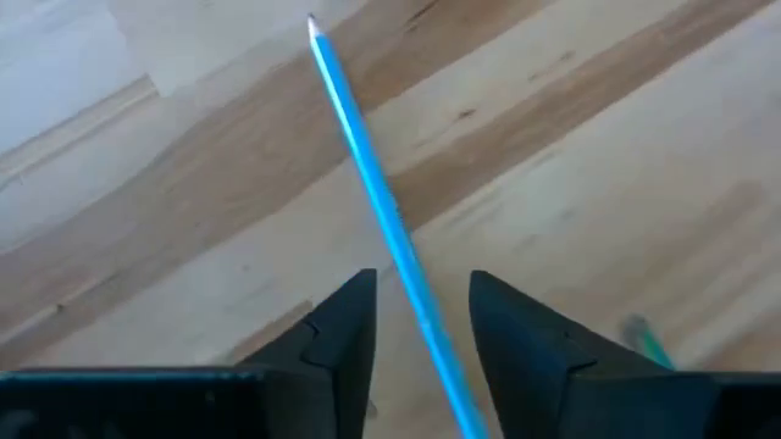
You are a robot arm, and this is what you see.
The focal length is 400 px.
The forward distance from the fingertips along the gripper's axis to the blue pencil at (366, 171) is 4 centimeters.
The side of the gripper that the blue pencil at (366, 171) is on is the left.
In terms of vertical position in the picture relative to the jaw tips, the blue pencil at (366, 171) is further up.
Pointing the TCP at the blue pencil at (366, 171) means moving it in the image up.
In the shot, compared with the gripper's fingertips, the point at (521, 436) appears lower.
